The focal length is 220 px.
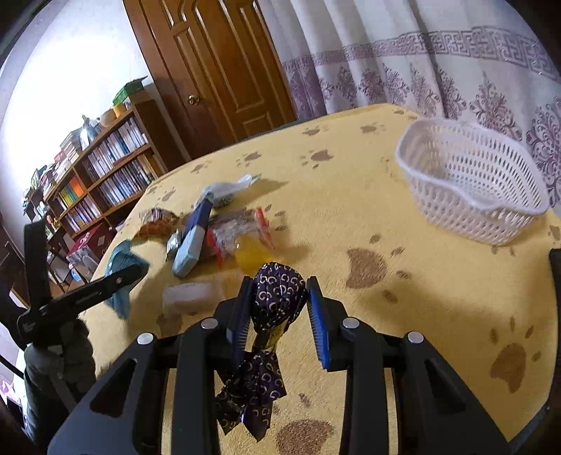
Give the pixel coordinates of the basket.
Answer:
[470,182]

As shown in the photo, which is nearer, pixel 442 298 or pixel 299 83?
pixel 442 298

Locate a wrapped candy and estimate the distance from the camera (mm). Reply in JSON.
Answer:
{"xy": [277, 298], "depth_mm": 104}

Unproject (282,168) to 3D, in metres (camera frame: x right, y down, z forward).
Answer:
(0.007, -0.106, 0.368)

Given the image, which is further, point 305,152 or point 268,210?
point 305,152

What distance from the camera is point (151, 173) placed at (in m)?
1.230

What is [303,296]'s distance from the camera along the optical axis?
0.114 m

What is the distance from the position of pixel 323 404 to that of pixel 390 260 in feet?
0.441

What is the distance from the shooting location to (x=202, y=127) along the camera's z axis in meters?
1.251

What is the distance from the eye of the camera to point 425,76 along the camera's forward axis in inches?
10.78

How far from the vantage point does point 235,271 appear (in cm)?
23.0

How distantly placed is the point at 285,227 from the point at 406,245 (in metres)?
0.139

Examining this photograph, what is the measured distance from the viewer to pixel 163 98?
108.4 cm

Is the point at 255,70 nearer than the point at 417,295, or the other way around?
the point at 417,295

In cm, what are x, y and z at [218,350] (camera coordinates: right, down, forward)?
(-2.2, 4.4, 6.7)

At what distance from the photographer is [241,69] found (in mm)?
1024

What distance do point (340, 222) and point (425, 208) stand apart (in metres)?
0.096

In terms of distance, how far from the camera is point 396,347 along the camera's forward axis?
6.6cm

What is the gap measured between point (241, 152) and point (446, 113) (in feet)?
1.619
